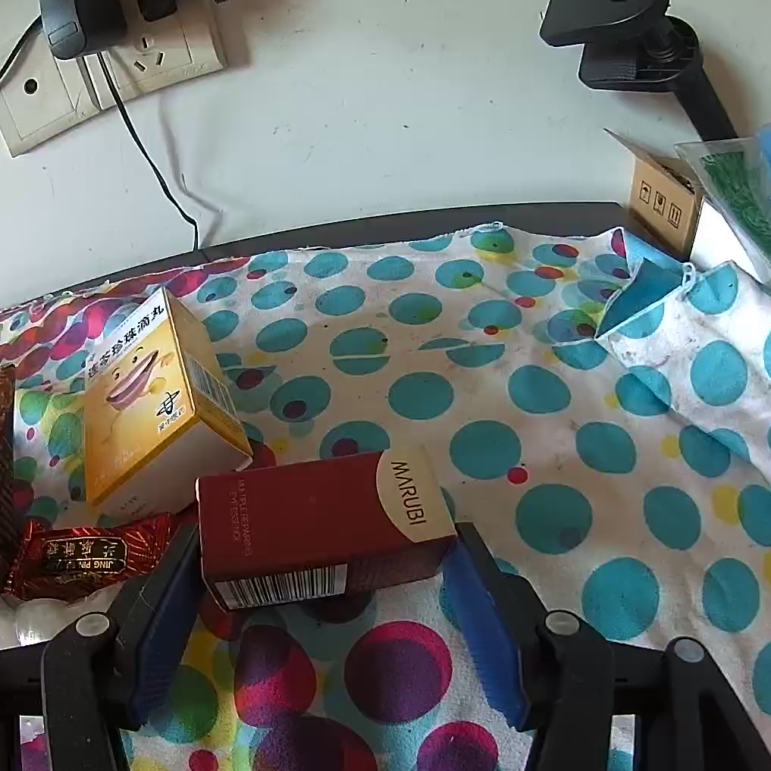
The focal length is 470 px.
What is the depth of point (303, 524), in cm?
10.3
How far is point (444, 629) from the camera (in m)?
0.113
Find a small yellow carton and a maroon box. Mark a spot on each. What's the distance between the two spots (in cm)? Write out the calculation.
Small yellow carton: pixel (161, 423), depth ≈ 13.4 cm
Maroon box: pixel (367, 519), depth ≈ 10.4 cm
Difference across the image ≈ 6.3 cm
Depth difference = 13.4 − 10.4 = 3.0 cm
Distance = √(difference across the image² + depth difference²) = √(6.3² + 3.0²) = 7.0 cm
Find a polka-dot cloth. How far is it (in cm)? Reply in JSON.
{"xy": [329, 738], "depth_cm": 9.7}
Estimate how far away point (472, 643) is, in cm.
9.0
